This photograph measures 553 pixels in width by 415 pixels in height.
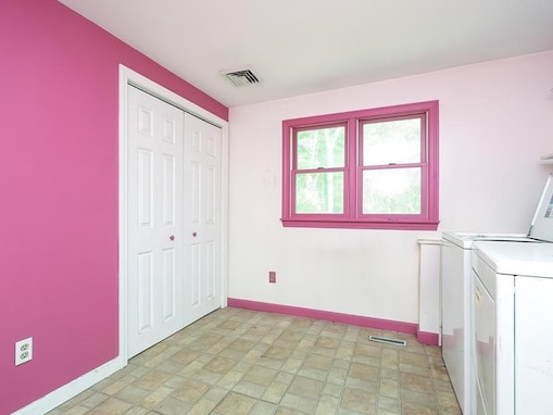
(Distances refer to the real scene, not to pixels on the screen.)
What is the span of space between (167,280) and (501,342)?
2327 mm

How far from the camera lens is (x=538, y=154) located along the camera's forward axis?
88.4 inches

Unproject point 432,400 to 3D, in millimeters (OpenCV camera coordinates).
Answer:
(942, 1165, 1630)

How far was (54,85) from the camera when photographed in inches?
63.4

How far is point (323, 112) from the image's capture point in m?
2.95

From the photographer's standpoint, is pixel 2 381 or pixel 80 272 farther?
pixel 80 272

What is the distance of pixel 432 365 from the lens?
202 centimetres

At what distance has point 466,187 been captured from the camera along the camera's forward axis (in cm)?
242

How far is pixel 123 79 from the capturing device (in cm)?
202

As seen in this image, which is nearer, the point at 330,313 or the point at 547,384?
the point at 547,384

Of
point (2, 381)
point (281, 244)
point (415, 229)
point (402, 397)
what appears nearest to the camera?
point (2, 381)

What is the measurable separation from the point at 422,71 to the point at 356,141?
2.64ft

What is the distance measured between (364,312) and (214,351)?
1.49 meters

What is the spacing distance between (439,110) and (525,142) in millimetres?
699

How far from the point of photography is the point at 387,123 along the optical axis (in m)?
2.77

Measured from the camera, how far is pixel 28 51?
1496mm

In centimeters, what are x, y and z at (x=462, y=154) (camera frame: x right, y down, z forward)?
(163, -46, 244)

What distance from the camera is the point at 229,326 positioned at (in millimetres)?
2690

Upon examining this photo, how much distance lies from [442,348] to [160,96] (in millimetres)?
3105

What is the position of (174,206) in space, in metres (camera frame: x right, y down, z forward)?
(-0.95, 0.00, 2.51)

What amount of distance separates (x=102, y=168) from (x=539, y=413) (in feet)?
7.94

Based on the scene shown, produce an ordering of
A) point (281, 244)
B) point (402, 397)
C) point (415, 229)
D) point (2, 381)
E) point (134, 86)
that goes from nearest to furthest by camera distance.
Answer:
point (2, 381) → point (402, 397) → point (134, 86) → point (415, 229) → point (281, 244)

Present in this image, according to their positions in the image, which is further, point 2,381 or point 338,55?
point 338,55
